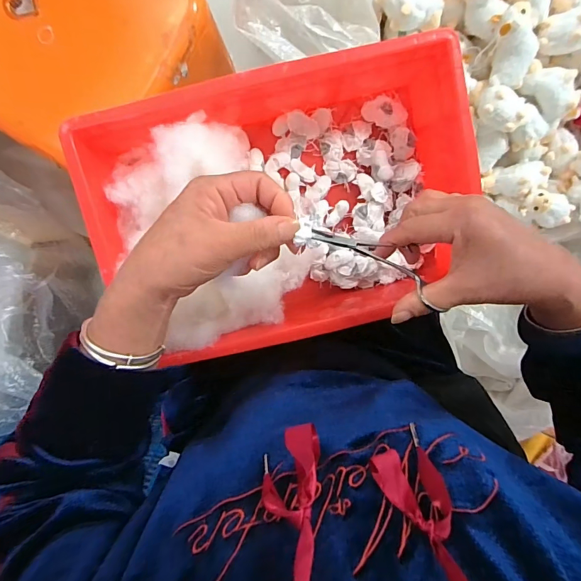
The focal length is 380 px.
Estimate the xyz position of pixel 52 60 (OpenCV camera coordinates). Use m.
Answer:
(-0.341, -0.330, 0.543)

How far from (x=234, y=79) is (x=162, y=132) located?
7.8cm

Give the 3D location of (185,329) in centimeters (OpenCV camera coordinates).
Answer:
(-10.2, 3.8, 36.7)

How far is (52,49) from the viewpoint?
0.539 metres

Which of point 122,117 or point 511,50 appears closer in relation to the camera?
point 122,117

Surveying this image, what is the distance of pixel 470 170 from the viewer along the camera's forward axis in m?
0.355

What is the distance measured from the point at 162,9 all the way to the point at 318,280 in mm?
446

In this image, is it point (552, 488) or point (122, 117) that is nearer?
point (552, 488)

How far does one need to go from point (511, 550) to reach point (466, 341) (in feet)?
2.075

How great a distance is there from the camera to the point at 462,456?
26.6 centimetres

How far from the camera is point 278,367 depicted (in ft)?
1.427

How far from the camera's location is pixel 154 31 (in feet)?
1.780

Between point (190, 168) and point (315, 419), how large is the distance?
24.3 cm

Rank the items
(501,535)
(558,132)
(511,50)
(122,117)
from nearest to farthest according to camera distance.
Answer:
(501,535) → (122,117) → (511,50) → (558,132)

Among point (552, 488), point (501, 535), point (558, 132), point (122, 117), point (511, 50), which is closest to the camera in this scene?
point (501, 535)

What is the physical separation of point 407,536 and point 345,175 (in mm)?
342

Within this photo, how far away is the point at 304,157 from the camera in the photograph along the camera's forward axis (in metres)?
0.430

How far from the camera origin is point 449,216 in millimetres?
281

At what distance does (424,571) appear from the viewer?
0.205m

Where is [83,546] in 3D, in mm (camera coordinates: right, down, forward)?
(-143, 177, 261)

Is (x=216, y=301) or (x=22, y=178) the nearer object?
(x=216, y=301)

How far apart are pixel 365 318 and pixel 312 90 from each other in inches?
9.82

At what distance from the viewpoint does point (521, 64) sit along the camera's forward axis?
0.680 m
